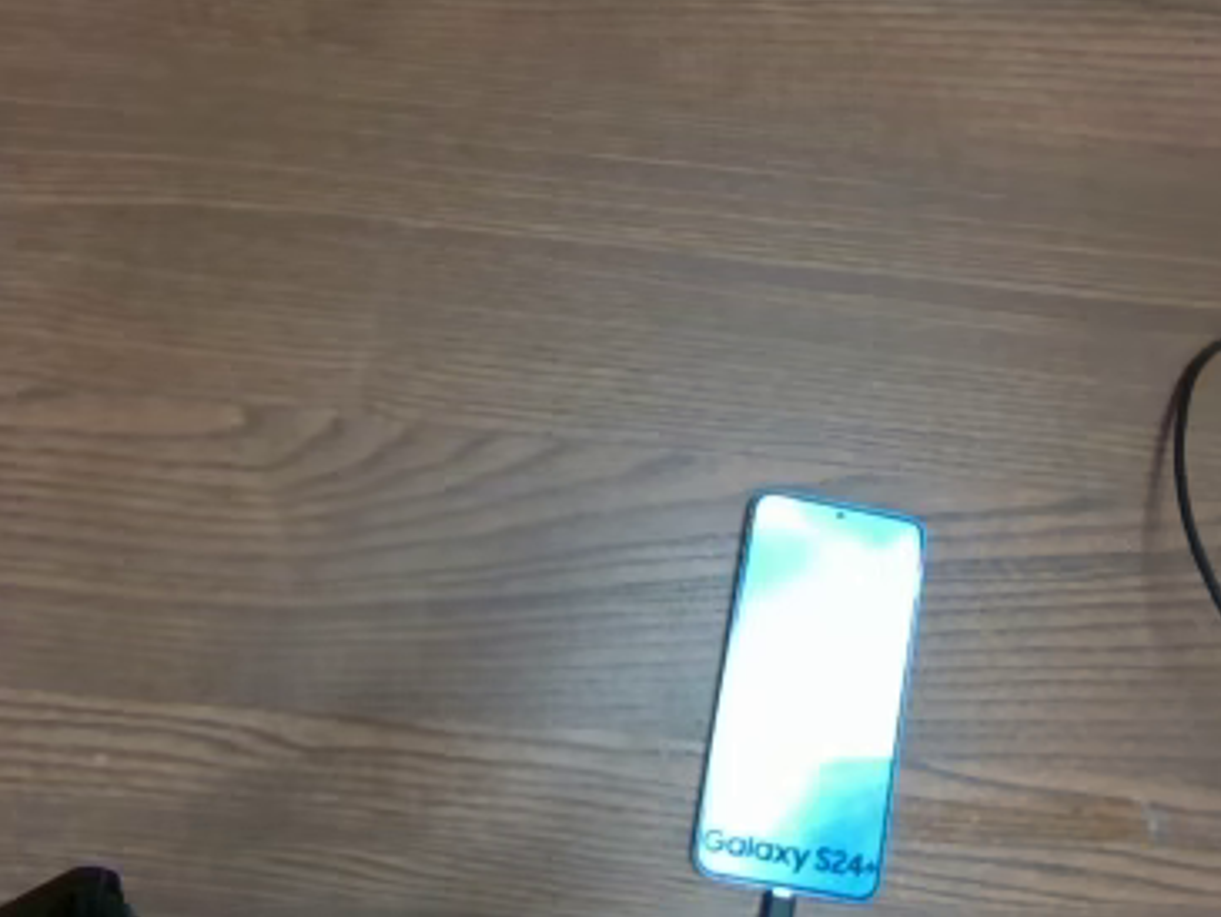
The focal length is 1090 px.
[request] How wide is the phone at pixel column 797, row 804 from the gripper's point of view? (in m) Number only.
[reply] 0.076
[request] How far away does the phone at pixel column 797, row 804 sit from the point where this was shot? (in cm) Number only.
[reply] 43.4
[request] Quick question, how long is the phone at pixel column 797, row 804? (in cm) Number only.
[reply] 15.6
